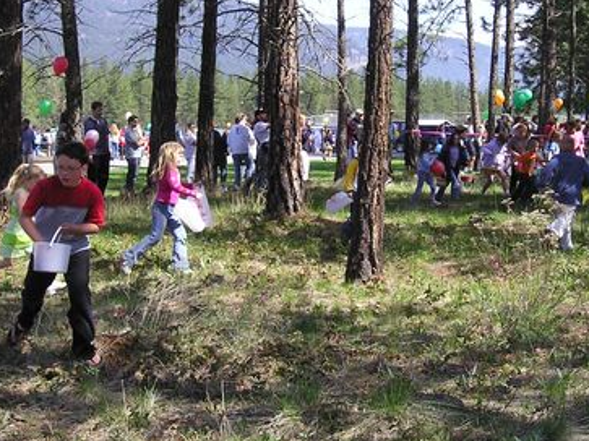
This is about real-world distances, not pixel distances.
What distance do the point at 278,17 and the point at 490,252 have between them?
13.1 feet

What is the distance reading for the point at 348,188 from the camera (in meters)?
13.3

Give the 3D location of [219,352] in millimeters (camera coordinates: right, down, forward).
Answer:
(-549, 973, 7211)

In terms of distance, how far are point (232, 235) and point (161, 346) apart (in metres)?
4.81

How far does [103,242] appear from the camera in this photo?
38.7 ft

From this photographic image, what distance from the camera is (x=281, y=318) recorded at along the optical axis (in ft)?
26.9

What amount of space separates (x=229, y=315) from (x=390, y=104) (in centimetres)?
274

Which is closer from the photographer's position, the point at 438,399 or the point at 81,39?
the point at 438,399

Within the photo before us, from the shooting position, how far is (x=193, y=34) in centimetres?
1700

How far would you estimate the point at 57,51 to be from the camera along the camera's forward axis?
16.8 m

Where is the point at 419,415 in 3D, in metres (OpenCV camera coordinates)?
(0.75, 1.17, 5.85)

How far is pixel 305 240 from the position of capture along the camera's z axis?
1154 centimetres

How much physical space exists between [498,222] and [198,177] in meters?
7.58

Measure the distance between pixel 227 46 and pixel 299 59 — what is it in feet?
10.0

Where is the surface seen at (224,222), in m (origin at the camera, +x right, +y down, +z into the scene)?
(-0.92, 0.03, 12.82)

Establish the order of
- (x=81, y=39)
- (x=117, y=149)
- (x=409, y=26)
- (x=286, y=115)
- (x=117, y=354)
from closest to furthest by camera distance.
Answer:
1. (x=117, y=354)
2. (x=286, y=115)
3. (x=81, y=39)
4. (x=409, y=26)
5. (x=117, y=149)

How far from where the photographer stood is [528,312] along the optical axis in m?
7.96

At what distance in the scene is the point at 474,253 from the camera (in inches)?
443

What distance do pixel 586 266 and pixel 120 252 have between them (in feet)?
17.2

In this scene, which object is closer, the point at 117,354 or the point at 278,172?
the point at 117,354

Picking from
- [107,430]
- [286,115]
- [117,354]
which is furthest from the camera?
[286,115]

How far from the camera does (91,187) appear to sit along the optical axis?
269 inches

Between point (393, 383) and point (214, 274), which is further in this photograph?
point (214, 274)
